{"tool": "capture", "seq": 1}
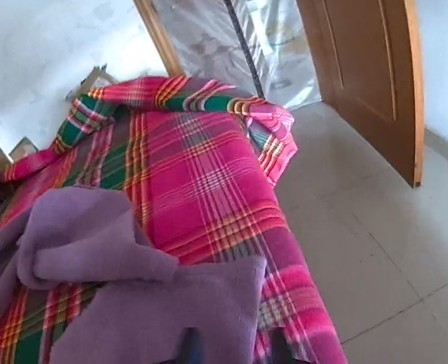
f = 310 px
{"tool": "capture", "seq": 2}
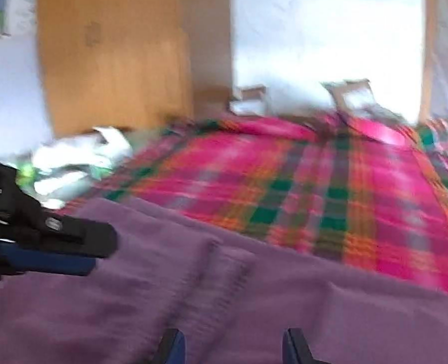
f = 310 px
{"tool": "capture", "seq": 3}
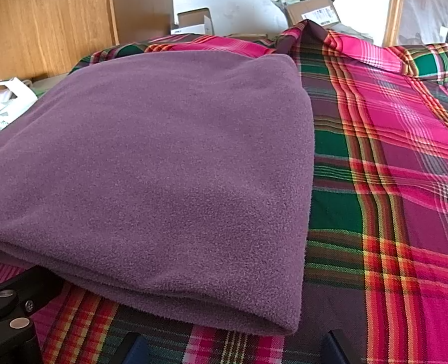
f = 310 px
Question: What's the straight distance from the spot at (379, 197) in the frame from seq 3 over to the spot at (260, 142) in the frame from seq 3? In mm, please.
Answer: 87

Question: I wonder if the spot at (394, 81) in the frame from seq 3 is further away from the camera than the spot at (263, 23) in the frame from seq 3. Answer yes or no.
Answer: No

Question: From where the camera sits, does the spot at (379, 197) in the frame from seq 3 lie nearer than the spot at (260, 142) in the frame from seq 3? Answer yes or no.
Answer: No

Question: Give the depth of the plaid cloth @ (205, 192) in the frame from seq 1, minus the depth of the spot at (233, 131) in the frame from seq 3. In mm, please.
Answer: 91

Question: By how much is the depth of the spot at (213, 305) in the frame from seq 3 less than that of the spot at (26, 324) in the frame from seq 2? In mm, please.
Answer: 66

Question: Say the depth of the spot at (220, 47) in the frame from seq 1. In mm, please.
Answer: 1685

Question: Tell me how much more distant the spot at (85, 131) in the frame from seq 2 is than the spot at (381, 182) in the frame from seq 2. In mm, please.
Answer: 946

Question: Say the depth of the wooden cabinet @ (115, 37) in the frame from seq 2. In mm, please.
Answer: 1114

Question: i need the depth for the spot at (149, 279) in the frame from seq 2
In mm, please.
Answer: 205

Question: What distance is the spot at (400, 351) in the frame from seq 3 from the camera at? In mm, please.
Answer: 101

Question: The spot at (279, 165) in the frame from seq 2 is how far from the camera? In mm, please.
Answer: 462

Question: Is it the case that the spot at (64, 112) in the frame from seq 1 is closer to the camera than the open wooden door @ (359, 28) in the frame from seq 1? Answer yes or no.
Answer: No

